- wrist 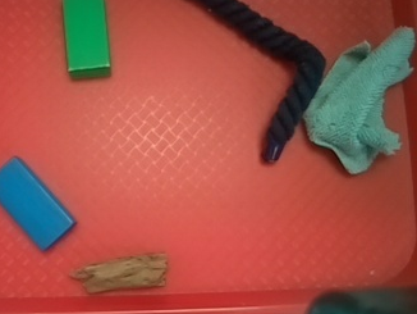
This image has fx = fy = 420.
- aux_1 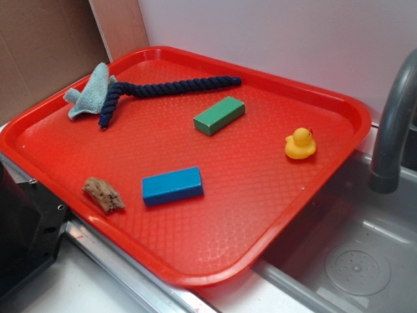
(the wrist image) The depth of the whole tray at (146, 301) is 27.0 centimeters.
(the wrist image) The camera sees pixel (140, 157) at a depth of 29.7 centimeters.
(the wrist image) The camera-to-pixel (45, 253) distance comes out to 27.4 centimeters.
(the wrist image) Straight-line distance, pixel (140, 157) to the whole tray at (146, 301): 10.0 centimeters.
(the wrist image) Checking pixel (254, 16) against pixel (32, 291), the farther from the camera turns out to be pixel (254, 16).
